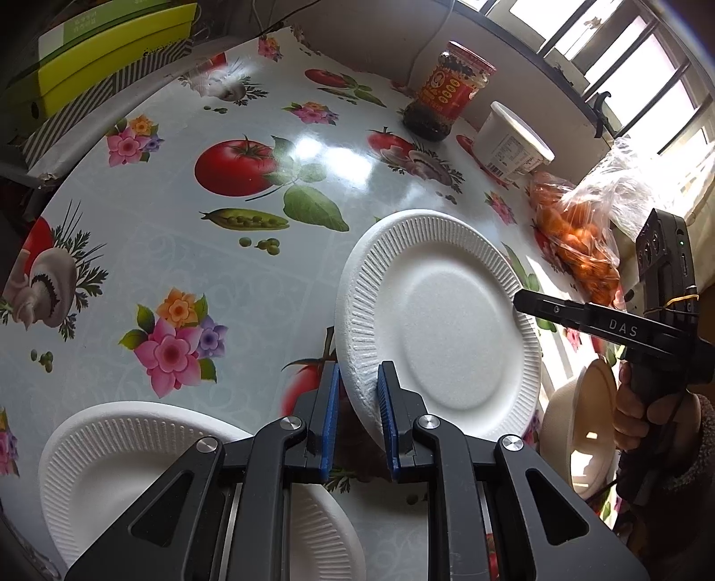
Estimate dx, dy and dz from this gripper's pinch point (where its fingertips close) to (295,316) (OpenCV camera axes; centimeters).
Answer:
(-3.3, -2.6, 1.7)

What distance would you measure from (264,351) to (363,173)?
16.7 centimetres

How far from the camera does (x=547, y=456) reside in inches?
5.91

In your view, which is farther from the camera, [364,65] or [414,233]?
[364,65]

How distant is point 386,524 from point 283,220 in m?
0.20

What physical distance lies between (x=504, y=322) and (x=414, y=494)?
14.4 centimetres

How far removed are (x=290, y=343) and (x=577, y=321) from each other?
17.8 centimetres

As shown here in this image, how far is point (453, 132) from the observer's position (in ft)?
1.16

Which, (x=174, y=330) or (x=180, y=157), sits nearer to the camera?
(x=174, y=330)

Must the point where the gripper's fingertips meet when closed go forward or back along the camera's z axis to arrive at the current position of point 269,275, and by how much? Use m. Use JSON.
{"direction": "forward", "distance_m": 0.021}

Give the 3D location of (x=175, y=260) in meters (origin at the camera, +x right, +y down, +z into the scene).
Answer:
(-0.104, -0.022, 0.133)

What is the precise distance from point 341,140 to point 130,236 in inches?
7.85

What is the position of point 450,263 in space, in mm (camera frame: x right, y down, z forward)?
(69, -26, 190)

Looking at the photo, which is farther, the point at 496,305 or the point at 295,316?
the point at 496,305

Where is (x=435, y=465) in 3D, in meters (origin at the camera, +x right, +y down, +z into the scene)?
(0.023, 0.047, 0.065)

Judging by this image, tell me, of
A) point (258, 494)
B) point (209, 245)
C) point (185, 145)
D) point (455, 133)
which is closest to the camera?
point (258, 494)

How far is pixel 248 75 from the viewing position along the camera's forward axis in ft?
0.75

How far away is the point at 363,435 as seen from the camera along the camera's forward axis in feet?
0.44

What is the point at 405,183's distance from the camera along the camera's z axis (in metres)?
0.23

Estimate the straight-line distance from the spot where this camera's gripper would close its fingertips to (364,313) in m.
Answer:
0.03

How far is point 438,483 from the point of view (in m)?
0.06

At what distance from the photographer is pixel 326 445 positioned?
0.243 feet

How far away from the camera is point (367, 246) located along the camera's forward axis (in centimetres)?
15.0

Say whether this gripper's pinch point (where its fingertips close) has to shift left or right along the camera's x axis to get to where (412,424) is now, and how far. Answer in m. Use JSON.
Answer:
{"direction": "right", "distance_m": 0.018}

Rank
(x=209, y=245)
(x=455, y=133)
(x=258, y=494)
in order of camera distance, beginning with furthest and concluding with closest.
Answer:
1. (x=455, y=133)
2. (x=209, y=245)
3. (x=258, y=494)

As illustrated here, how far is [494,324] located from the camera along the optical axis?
0.625 feet
